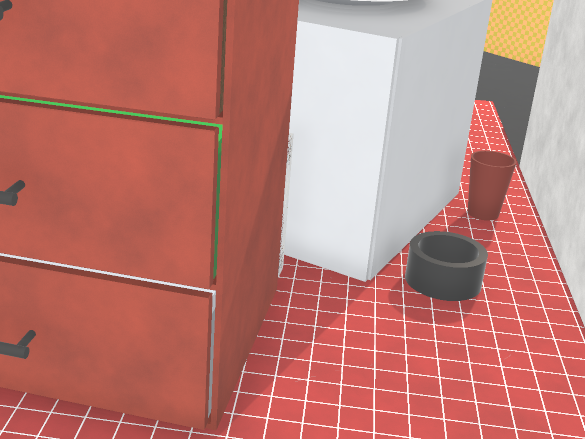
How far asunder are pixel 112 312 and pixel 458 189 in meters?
0.751

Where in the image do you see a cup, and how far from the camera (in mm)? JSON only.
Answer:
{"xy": [489, 183], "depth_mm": 1230}

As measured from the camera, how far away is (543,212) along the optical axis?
5.330ft

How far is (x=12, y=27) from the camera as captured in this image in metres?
0.642

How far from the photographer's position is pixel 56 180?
693 mm

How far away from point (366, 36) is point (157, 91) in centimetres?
37.6

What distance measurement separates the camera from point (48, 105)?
0.674 m

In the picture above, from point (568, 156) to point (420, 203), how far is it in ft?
1.470

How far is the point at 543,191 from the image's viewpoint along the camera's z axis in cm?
164.2

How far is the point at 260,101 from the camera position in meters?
0.759

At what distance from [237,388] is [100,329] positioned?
17.1cm

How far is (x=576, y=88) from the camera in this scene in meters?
1.484

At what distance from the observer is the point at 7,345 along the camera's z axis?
740 millimetres

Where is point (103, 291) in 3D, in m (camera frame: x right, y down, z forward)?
(-0.170, 0.065, 0.732)

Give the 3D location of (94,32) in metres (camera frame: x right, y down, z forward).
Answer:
(-0.154, -0.145, 0.630)
